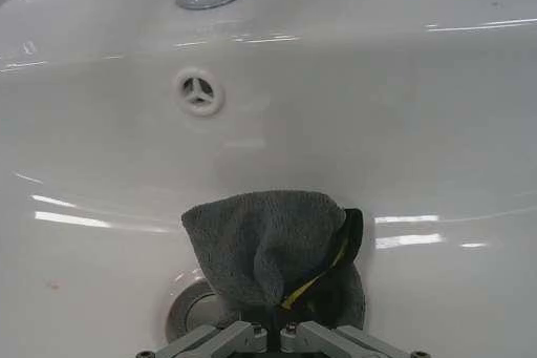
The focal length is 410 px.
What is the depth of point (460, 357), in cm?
21.4
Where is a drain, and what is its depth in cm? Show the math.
Location: (200, 93)
Edge pixels: (199, 69), (199, 116)
Size in the image = 116 - 69 = 47 px
True size ≈ 2.6 cm
Depth = focal length · true size / size in the image = 410 · 2.6 / 47 = 22.7 cm
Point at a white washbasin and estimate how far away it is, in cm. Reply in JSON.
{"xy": [419, 96], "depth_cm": 20.0}
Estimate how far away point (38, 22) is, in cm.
28.0
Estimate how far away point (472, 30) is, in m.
0.18
